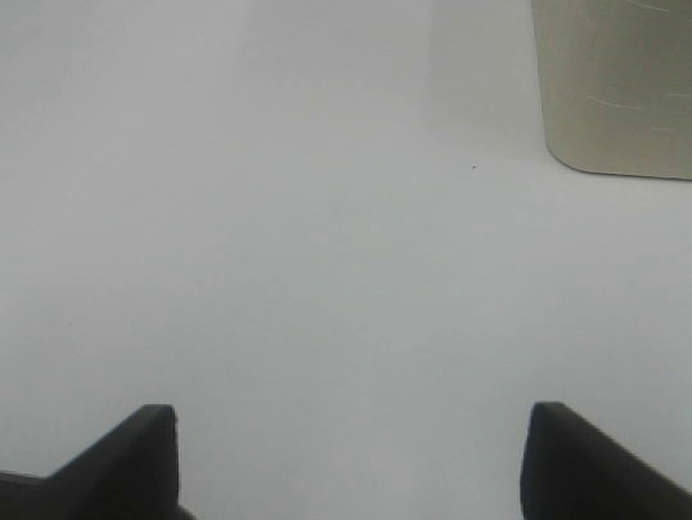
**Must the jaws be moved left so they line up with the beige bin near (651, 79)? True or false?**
False

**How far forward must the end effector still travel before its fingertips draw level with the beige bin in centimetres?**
29.1 centimetres

